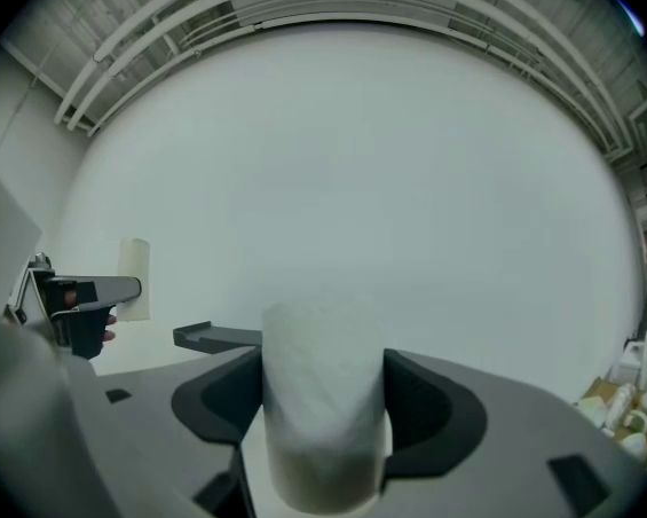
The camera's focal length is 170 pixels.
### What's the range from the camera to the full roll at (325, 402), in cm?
7.7 centimetres.

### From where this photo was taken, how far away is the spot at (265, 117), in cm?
34.7 centimetres.

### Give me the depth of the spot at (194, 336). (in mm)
194 millimetres.

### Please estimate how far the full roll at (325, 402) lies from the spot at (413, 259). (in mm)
249 millimetres.

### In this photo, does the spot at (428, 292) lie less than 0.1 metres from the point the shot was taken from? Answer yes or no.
No.

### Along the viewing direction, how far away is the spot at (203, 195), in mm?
318 millimetres.

